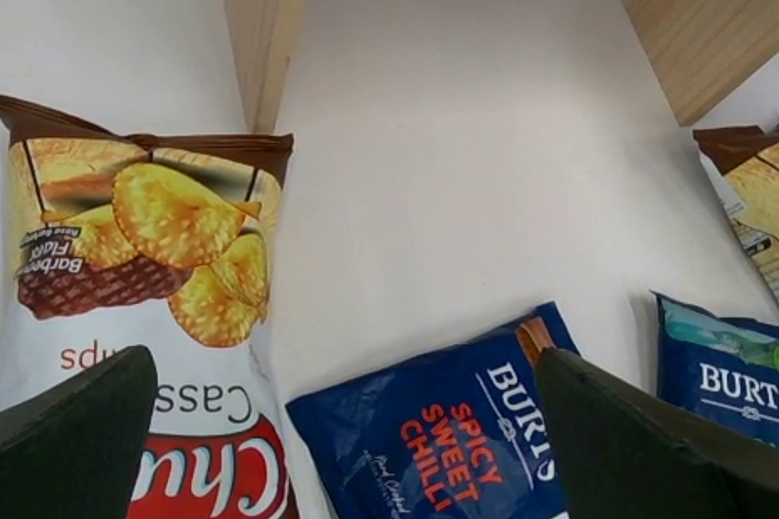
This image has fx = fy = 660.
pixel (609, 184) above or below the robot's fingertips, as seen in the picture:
Above
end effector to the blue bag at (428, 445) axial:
9.3 cm
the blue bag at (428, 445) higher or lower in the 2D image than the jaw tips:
Lower
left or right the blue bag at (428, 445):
Right
